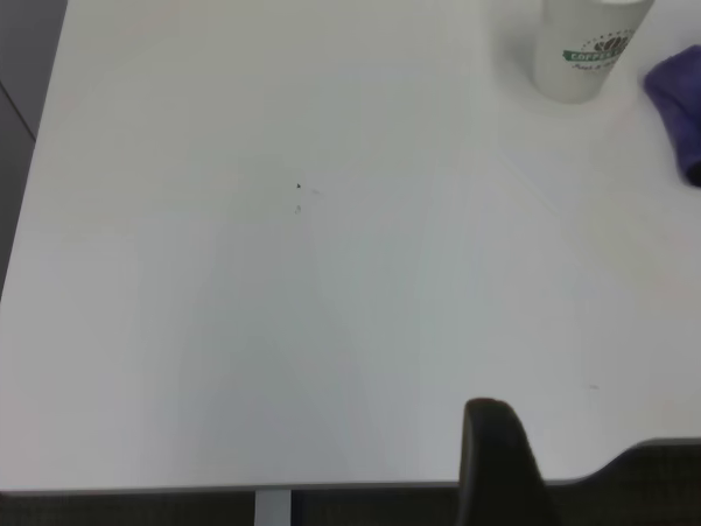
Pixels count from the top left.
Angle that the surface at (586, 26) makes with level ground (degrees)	82 degrees
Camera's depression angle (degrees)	62 degrees
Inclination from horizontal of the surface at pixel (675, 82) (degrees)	32 degrees
